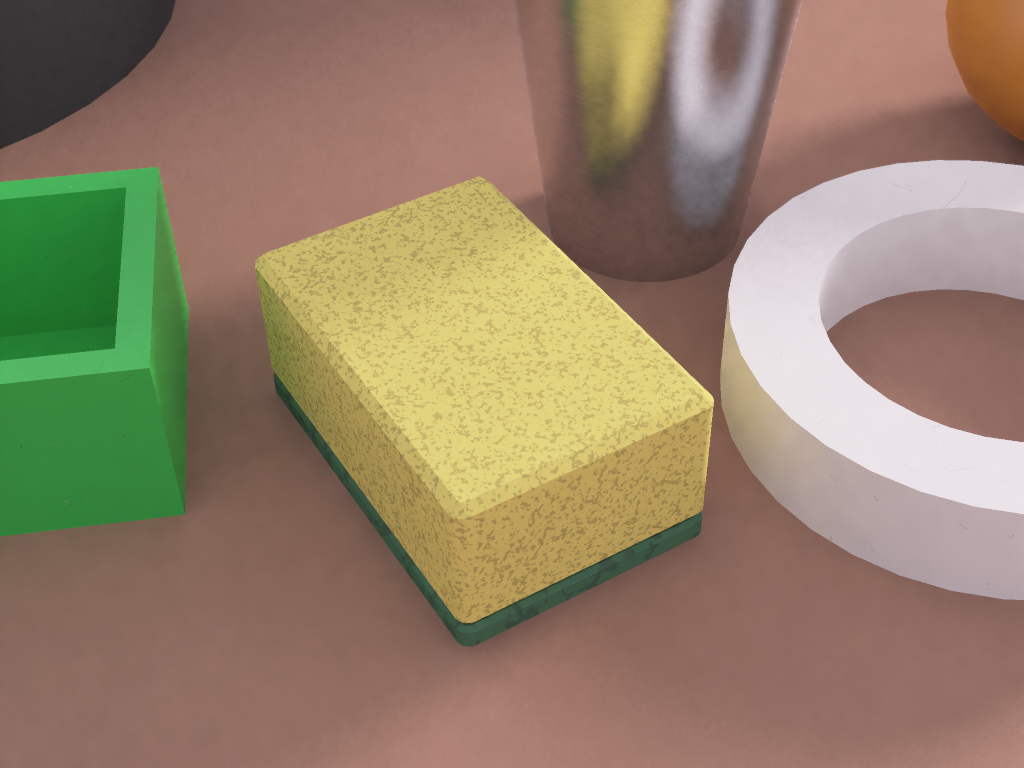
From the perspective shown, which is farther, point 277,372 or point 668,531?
point 277,372

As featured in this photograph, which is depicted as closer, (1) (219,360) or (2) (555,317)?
(2) (555,317)

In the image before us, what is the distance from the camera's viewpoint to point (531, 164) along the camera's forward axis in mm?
402

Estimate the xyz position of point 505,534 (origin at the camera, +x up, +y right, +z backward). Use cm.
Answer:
(-2.7, -0.1, -26.8)

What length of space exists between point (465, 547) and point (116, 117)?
0.214 meters

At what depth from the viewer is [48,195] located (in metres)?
0.325

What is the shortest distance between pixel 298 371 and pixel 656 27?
10.2 cm

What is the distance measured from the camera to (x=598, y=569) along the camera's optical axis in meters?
0.291

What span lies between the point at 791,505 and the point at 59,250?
0.169 m

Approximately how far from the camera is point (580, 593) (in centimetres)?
29.2

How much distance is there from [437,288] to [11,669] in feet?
0.358

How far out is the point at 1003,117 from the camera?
0.384 metres

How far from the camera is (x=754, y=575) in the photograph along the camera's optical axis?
0.296 m

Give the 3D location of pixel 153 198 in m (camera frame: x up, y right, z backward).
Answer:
(0.040, -0.077, -0.323)

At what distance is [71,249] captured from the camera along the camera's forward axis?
335 mm

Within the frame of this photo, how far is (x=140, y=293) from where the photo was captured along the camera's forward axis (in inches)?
11.79

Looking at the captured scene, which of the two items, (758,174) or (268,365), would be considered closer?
(268,365)
